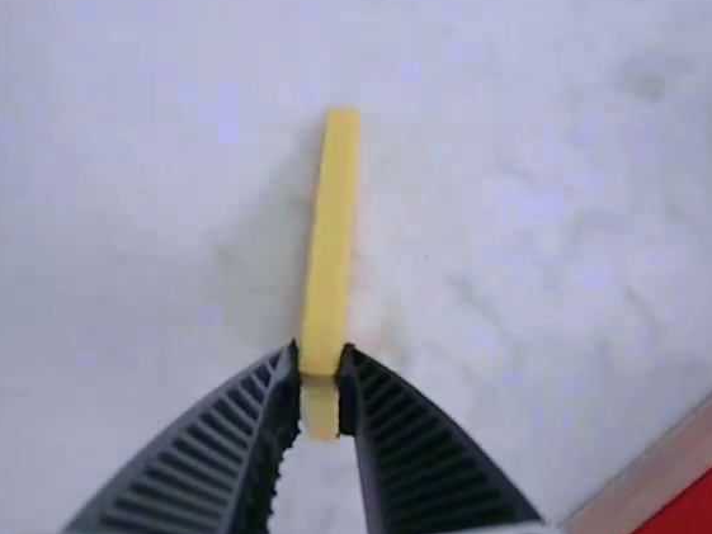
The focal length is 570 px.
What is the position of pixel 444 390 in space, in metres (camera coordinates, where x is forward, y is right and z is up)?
(0.159, 0.024, -0.034)

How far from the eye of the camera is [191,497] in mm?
85

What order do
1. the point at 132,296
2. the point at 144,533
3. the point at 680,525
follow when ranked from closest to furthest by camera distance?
the point at 144,533 → the point at 132,296 → the point at 680,525

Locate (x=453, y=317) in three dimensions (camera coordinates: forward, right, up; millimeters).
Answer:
(151, 26, -13)

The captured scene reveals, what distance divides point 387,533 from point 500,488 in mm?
19

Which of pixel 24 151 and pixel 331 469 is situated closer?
pixel 24 151

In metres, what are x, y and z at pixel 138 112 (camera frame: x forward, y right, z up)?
(0.133, -0.051, 0.036)

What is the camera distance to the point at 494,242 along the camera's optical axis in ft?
0.47

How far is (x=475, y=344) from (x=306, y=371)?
53mm

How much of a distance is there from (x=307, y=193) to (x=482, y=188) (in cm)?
4.2

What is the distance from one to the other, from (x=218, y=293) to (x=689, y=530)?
5.98 inches

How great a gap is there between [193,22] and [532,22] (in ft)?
0.24

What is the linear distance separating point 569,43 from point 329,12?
5.3 cm

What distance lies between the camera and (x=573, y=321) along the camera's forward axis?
15.2 cm

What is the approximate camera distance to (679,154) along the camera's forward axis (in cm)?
13.6

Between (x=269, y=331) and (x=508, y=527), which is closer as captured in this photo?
(x=508, y=527)

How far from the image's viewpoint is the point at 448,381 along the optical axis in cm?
15.8

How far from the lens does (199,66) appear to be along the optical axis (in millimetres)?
129

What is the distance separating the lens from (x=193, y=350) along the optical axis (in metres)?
0.15

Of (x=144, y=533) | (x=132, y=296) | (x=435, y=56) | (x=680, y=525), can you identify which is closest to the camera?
(x=144, y=533)

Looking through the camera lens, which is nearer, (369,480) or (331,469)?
(369,480)

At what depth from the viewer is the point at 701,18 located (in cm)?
12.5

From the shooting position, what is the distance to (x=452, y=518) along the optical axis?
3.30 inches
